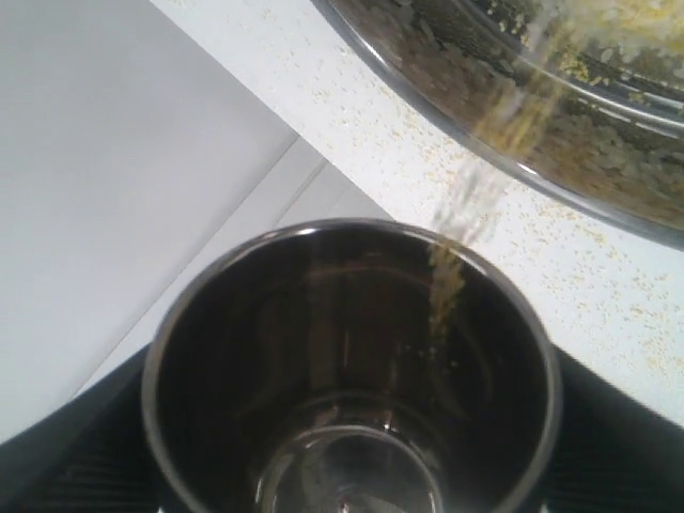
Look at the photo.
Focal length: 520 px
Q1. Ranking the spot at pixel (220, 333) and the sieve at (599, 139) by distance from the camera, which comes out farther?
A1. The sieve at (599, 139).

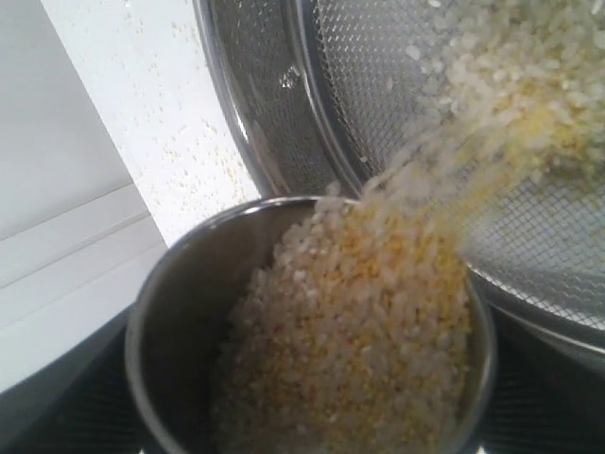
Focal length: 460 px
Q2. Ranking the small steel cup at (165, 312) and the spot at pixel (102, 317) by distance from the camera, which comes out farther?
A2. The spot at pixel (102, 317).

